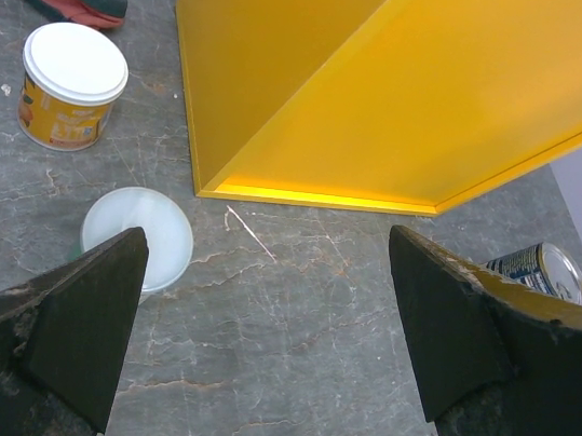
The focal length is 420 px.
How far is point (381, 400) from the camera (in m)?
0.38
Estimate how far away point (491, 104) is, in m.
0.33
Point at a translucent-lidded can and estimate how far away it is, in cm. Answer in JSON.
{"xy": [542, 267], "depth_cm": 43.9}
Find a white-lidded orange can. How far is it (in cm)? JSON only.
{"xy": [77, 71], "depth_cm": 28.0}
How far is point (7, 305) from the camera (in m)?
0.08
